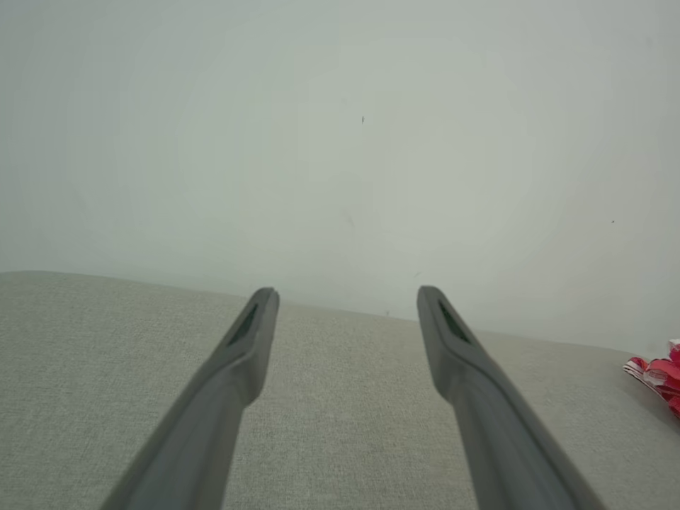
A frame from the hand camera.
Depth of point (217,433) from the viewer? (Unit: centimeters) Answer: about 6.3 centimeters
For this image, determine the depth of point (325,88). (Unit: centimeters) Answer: about 54.8 centimeters
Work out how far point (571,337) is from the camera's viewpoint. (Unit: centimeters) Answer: about 80.4 centimeters
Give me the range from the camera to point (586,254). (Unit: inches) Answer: about 28.7 inches
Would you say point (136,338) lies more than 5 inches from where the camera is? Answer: yes
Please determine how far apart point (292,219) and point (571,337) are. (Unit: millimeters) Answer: about 714 millimeters
